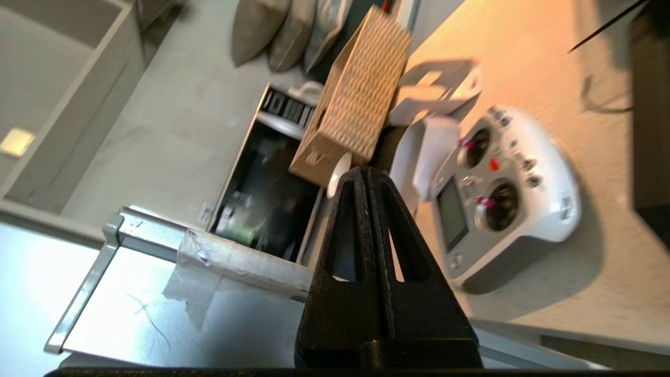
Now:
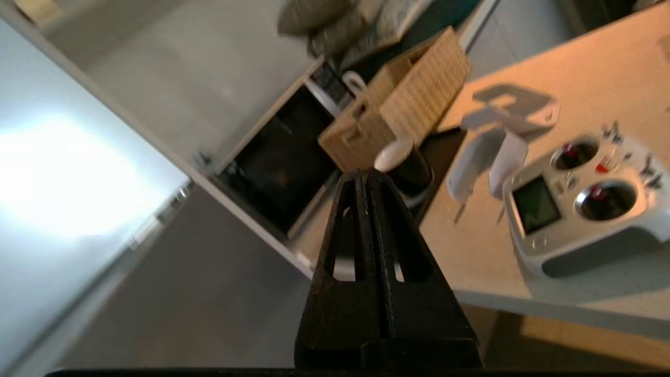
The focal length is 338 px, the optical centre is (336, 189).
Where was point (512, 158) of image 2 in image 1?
[440, 149]
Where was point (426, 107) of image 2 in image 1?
[370, 102]
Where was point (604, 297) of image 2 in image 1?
[532, 305]
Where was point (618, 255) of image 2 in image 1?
[538, 253]
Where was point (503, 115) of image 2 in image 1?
[427, 100]
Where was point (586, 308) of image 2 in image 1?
[518, 319]
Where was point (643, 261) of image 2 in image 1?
[563, 254]
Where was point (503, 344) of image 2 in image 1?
hidden
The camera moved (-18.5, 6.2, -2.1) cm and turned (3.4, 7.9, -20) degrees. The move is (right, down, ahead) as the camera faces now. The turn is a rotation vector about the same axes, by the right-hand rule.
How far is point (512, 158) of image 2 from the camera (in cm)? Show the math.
Match in image 1: (440, 149)
Lens distortion: small
With the camera's turn undone = (440, 149) rotated by (-3.4, -7.9, 20) degrees = (395, 199)
Disparity in x = 395 - 512 = -117 px
Pixels from centre = 395 - 336 = 59 px
Depth = (focal length · move right - pixels from centre · move ahead) / disparity = (338 · (-18.5) - 59 · (-2.1)) / (-117) = (-6253 - (-123.9)) / (-117) = -6129.1 / (-117) = 52.4 cm
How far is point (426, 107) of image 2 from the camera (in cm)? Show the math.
Match in image 1: (370, 102)
Lens distortion: small
With the camera's turn undone = (370, 102) rotated by (-3.4, -7.9, 20) degrees = (348, 132)
Disparity in x = 348 - 426 = -78 px
Pixels from centre = 348 - 336 = 12 px
Depth = (focal length · move right - pixels from centre · move ahead) / disparity = (338 · (-18.5) - 12 · (-2.1)) / (-78) = (-6253 - (-25.2)) / (-78) = -6227.8 / (-78) = 79.8 cm
